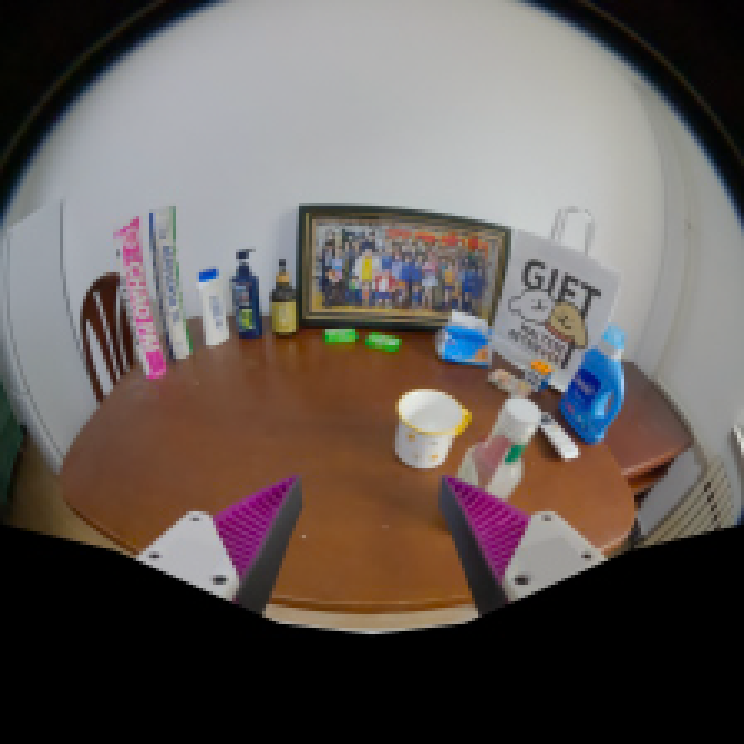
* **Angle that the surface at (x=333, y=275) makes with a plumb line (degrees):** 11°
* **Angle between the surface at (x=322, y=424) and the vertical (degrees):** 90°
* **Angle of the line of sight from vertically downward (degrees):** 56°
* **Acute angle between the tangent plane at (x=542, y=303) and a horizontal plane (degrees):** 88°
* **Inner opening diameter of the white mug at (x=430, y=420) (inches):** 3.4 inches
